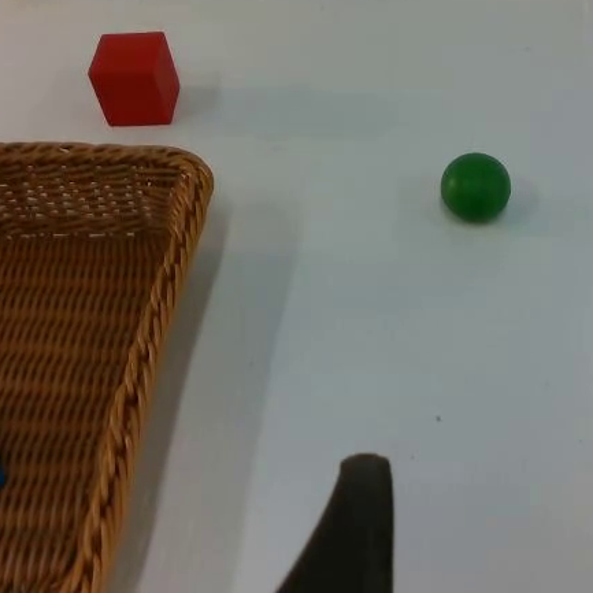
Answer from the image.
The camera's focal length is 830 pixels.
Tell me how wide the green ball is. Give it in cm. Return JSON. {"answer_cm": 4.4}
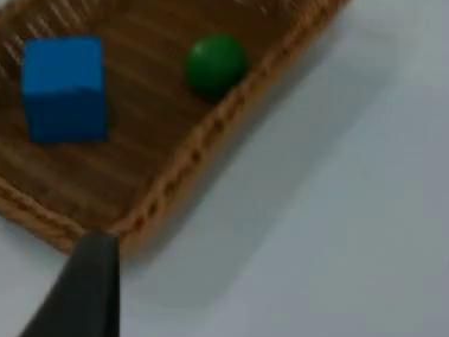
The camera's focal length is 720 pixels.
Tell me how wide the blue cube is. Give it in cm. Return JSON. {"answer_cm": 5.1}
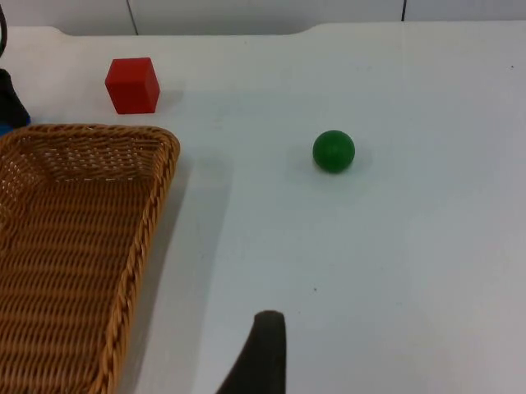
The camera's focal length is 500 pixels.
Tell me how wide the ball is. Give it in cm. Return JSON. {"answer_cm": 4.3}
